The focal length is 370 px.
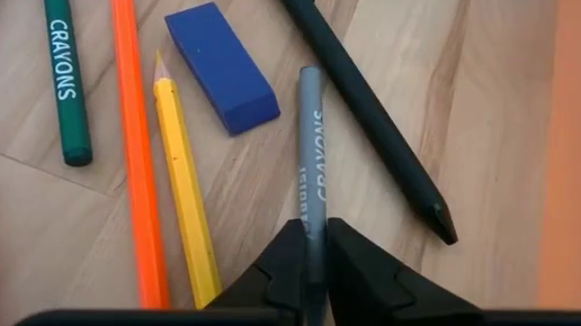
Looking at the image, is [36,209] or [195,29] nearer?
[36,209]

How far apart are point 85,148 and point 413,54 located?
4.37 inches

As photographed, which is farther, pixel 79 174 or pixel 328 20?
pixel 328 20

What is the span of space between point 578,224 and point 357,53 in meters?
0.09

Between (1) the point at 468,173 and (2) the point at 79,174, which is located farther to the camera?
(1) the point at 468,173

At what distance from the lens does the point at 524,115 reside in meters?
0.13

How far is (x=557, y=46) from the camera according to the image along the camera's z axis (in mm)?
146

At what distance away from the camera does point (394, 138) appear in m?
0.11

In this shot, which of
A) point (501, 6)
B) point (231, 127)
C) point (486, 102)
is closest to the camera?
point (231, 127)

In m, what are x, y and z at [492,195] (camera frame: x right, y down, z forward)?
(0.063, 0.010, 0.116)

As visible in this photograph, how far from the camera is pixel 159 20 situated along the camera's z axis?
0.393 ft

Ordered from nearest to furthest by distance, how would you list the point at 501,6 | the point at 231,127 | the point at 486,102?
the point at 231,127 → the point at 486,102 → the point at 501,6

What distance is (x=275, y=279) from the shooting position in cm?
6.7

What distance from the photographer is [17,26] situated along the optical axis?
0.353 ft

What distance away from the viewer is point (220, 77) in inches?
4.29

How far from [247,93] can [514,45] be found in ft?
0.35

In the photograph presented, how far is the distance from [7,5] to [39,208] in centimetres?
6.8

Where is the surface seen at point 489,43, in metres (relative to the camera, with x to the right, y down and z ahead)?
(0.075, -0.046, 0.141)

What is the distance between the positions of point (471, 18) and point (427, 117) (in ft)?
0.18

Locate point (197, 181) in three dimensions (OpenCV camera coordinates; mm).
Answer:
(-26, 5, 99)

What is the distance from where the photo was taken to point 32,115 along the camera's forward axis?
9.8 centimetres

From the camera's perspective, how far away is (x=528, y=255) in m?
0.11

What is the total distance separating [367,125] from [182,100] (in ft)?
0.19
